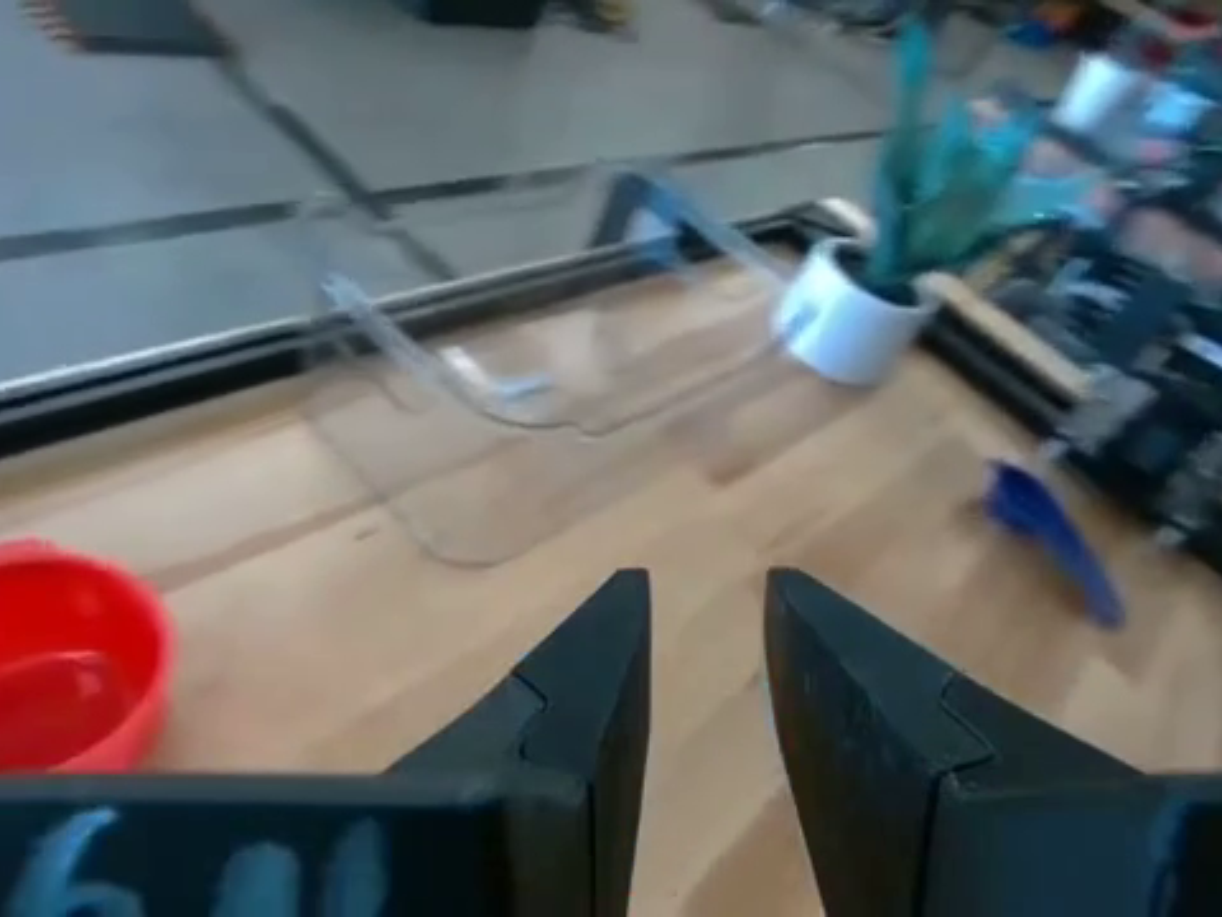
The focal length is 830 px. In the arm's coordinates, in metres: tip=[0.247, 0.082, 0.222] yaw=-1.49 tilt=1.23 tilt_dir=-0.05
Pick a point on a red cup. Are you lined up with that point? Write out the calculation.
Red cup: pixel (6, 683)
Where the gripper would land, going straight down: below the picture
Offset right in the picture ≈ -0.160 m
Offset up in the picture ≈ 0.090 m
Picture right, in the arm's axes = (cos(yaw), sin(yaw)) = (cos(-1.49), sin(-1.49)) = (0.081, -0.997)
Picture up, in the arm's axes = (-sin(yaw), cos(yaw)) = (0.997, 0.081)
Move = offset right × picture right + offset up × picture up = -0.160 × (0.081, -0.997) + 0.090 × (0.997, 0.081) = (0.077, 0.167) m
Target = tip + move = (0.247, 0.082) + (0.077, 0.167) = (0.324, 0.249) m
Distance to move = √(0.077² + 0.167²) = 0.184 m
Lined up (within 0.02 m)? 0.184 ≥ 0.02, so no
